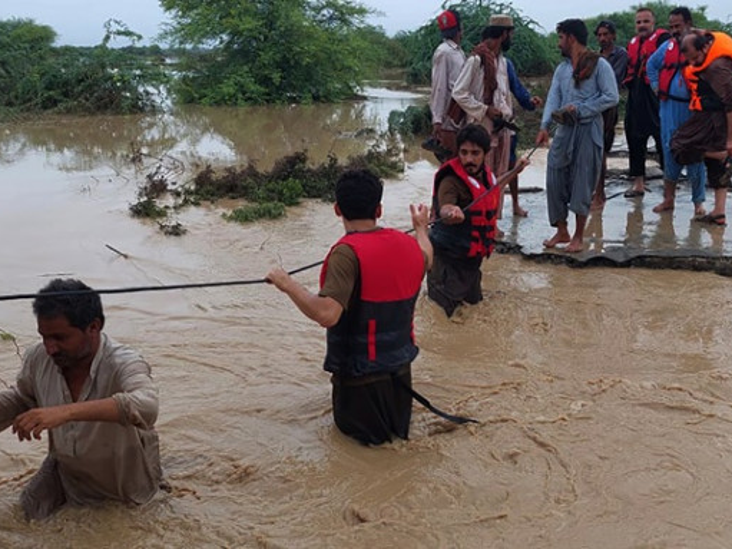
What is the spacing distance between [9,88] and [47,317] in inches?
840

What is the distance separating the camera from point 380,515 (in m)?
3.29

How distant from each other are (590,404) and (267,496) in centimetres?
177

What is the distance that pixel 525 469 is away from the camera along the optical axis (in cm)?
359

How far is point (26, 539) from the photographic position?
313cm

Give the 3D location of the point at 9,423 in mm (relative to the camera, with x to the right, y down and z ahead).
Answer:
(-1357, 567, 3069)

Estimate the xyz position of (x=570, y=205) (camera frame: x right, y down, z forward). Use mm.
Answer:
(1679, -564, 6520)

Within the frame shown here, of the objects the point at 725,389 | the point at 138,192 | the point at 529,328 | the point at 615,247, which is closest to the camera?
the point at 725,389

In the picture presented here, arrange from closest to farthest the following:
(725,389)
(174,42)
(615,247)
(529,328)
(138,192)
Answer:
(725,389)
(529,328)
(615,247)
(138,192)
(174,42)

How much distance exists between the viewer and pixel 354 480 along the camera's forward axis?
11.7 feet

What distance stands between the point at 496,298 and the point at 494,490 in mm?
2542

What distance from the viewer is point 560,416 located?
405 cm

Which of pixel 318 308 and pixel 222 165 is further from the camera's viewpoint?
pixel 222 165

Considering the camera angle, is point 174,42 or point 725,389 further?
point 174,42

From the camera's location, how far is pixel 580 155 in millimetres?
6441

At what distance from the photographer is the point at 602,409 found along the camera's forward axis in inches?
162

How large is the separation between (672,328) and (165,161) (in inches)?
375

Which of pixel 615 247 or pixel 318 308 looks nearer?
pixel 318 308

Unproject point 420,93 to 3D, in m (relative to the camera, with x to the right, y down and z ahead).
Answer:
(1.83, -6.04, 26.74)

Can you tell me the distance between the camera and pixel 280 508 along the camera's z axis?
3.37 metres

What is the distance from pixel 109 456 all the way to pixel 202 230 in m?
5.42

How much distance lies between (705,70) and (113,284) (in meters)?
5.28

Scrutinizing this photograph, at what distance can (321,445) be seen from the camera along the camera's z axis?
3891 millimetres
